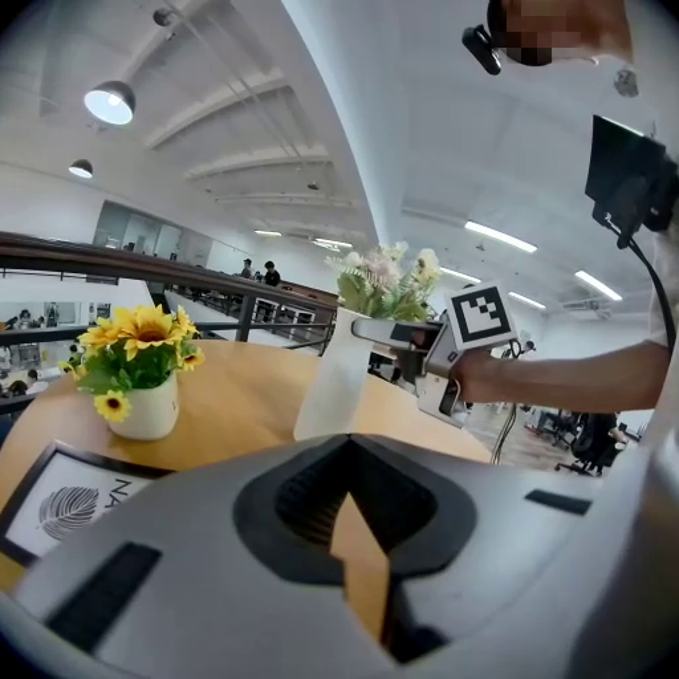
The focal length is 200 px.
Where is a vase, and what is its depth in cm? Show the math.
Pixel: (328, 409)
Endpoints: (316, 373), (362, 387)
Span in the image = sqrt((362 - 316)**2 + (387 - 373)**2) = 48 px
Physical span ~ 6.7 cm
Depth = focal length * physical span / span in the image = 200 * 6.7 / 48 = 27.9 cm
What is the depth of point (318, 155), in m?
2.422
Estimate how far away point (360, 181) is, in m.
1.395
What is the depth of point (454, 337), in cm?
20.9
